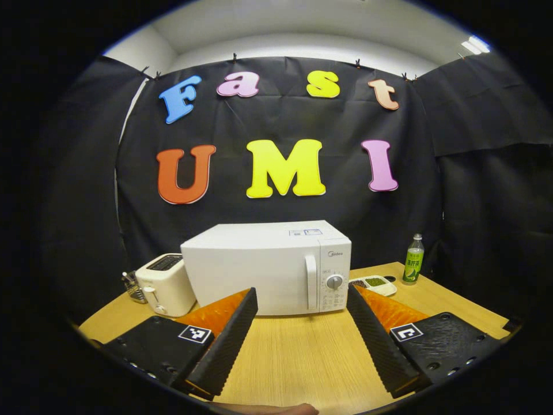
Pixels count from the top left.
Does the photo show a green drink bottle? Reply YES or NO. YES.
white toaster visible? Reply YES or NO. YES.
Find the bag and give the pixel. Not in the image.
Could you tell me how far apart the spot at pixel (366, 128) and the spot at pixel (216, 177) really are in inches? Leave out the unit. 30.0
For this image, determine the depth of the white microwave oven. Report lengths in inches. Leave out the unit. 14.8
